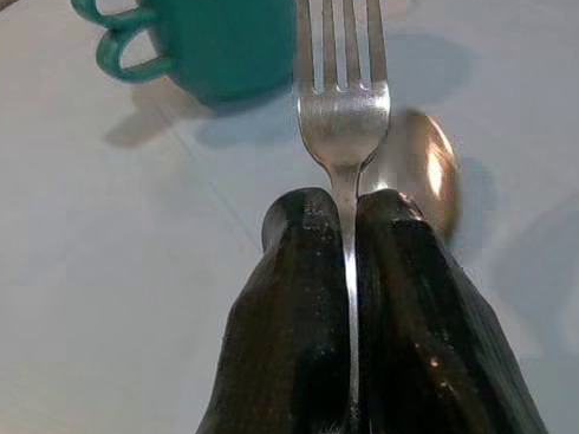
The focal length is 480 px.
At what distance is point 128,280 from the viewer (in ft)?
0.544

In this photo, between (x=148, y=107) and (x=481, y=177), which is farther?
(x=148, y=107)

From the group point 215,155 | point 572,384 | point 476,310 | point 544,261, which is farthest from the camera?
point 215,155

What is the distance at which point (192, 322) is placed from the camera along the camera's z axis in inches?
5.87

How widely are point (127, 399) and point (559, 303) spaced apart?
123mm

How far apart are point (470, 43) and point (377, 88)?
0.159 m

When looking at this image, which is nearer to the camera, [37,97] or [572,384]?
[572,384]

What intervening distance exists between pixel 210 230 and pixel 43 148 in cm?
12.2

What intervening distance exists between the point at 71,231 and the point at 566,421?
17.4cm

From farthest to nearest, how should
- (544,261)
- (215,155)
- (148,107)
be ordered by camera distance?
(148,107)
(215,155)
(544,261)

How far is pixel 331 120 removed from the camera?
0.374 feet

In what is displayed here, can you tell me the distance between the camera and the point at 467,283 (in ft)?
0.232

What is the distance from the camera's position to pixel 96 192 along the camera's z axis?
20.6 centimetres

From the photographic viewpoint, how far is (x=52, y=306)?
165 millimetres

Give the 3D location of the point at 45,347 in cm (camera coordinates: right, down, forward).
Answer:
(-7.7, 4.1, 15.4)

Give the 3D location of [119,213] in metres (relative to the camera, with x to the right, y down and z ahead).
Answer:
(-0.068, -0.002, 0.192)

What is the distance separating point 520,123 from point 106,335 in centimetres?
17.2

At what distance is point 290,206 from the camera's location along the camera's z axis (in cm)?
9.1

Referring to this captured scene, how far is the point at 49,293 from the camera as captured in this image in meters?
0.169

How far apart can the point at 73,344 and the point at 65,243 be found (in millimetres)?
49

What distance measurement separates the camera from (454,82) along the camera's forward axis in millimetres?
219

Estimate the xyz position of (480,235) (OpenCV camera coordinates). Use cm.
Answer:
(6.1, 0.6, 15.3)

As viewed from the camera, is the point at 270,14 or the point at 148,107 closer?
the point at 270,14
